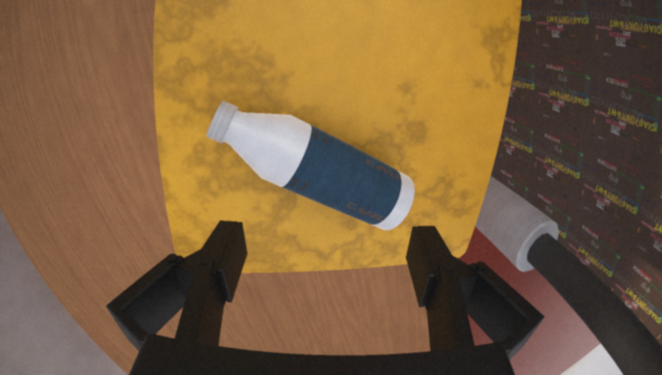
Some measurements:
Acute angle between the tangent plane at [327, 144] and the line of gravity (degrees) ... 34 degrees
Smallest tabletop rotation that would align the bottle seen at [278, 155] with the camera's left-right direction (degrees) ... 30 degrees
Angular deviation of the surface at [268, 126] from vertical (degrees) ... 40 degrees
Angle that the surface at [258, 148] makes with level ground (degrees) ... 23 degrees
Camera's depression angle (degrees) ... 63 degrees
